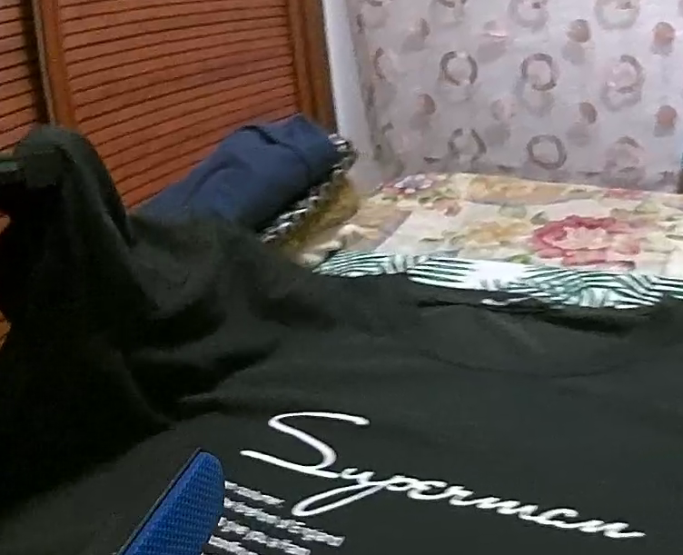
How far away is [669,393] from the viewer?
0.28m

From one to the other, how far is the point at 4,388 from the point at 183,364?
12.2 centimetres

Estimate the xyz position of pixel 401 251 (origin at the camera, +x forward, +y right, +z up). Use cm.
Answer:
(122.7, 12.8, 5.6)

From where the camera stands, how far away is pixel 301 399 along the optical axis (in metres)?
0.35

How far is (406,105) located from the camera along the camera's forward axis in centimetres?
237.2

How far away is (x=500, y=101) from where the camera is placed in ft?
7.03

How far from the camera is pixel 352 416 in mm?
326

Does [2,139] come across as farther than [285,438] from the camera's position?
Yes

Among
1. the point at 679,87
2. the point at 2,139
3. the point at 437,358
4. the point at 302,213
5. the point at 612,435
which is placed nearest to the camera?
the point at 612,435

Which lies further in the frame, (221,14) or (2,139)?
(221,14)

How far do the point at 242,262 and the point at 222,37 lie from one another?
938 millimetres

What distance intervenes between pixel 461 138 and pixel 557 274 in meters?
1.95

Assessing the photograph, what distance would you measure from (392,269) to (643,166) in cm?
180.8

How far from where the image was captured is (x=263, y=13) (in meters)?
1.30

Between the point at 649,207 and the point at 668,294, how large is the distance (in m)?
1.03

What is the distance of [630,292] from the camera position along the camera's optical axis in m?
0.41

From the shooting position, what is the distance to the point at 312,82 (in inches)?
59.20

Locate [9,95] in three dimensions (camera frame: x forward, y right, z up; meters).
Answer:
(0.823, -0.574, 0.301)

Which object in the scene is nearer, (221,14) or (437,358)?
(437,358)

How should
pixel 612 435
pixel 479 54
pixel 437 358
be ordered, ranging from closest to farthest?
pixel 612 435 → pixel 437 358 → pixel 479 54

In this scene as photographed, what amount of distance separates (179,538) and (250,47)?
1.34m

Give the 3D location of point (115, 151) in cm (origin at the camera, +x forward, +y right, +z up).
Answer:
(101.1, -43.1, 23.4)

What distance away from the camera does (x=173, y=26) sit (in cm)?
108.2
